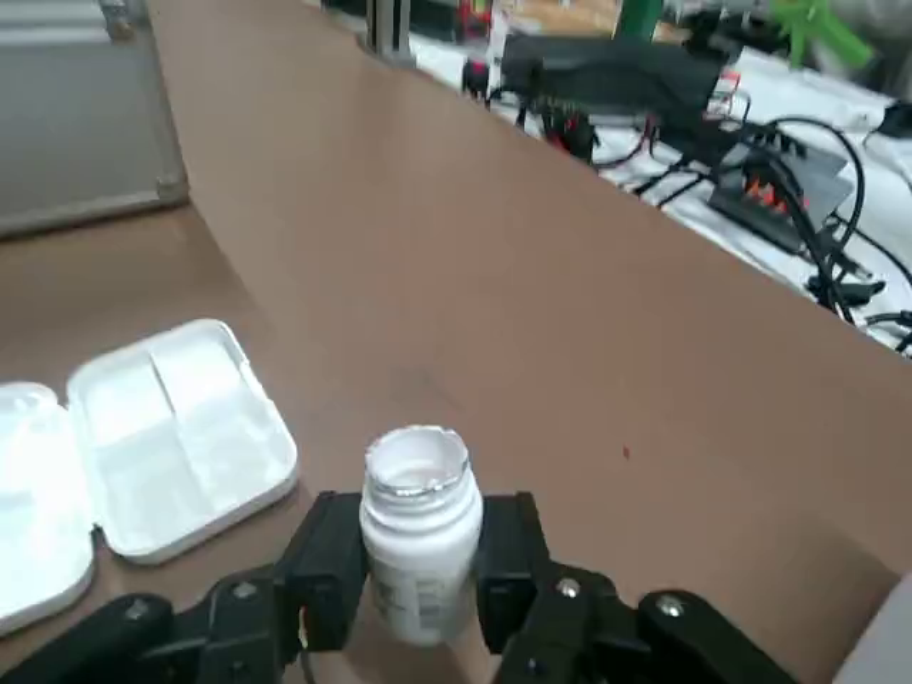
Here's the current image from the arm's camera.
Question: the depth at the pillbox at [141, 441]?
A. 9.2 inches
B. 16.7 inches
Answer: A. 9.2 inches

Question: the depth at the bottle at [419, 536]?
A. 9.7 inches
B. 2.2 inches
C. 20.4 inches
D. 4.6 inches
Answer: D. 4.6 inches

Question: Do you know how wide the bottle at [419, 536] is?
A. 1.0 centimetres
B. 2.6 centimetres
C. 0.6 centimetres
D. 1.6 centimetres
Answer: B. 2.6 centimetres

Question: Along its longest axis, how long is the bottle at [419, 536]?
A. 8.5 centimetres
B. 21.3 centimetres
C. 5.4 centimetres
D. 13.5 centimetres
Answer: C. 5.4 centimetres

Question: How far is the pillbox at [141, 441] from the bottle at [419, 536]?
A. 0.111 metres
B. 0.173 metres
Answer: B. 0.173 metres

